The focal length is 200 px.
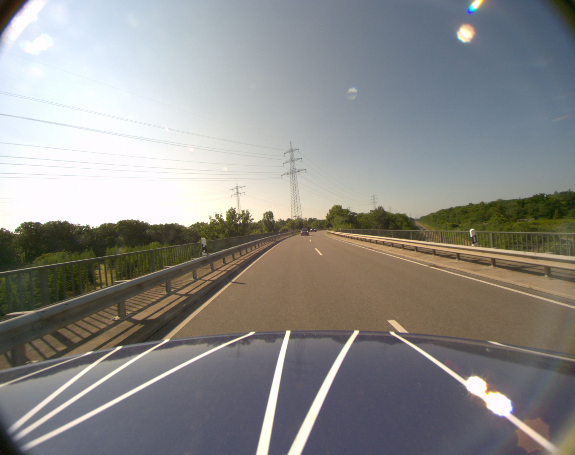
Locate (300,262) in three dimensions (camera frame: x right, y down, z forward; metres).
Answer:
(0.67, 1.76, 10.93)

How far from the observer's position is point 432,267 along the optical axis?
8361 millimetres

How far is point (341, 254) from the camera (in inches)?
542

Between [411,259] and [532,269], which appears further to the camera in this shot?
[411,259]

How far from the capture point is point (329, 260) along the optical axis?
11226mm

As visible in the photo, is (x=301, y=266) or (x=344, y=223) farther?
(x=344, y=223)

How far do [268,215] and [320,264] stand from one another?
44517 millimetres

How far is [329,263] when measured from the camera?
1027 centimetres

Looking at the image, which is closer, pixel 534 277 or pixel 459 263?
pixel 534 277

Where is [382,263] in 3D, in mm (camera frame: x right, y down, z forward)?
(4669, 1659, 10067)

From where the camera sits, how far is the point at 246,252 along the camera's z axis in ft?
41.8

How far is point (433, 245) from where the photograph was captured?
34.0ft

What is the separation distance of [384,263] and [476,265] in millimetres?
3645

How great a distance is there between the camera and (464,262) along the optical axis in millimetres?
6951

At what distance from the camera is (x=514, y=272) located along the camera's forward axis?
5.39 m

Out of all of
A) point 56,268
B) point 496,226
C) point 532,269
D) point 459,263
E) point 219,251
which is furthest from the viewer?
point 496,226

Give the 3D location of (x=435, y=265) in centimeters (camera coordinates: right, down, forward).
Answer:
(621, 150, 853)

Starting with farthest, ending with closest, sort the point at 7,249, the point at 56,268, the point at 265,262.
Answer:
the point at 7,249
the point at 56,268
the point at 265,262

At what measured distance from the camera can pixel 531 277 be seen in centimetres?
596

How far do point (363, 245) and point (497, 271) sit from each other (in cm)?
1183

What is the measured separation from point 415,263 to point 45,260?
80498 millimetres

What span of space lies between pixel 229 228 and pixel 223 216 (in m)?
4.93

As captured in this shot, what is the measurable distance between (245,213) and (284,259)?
1655 centimetres
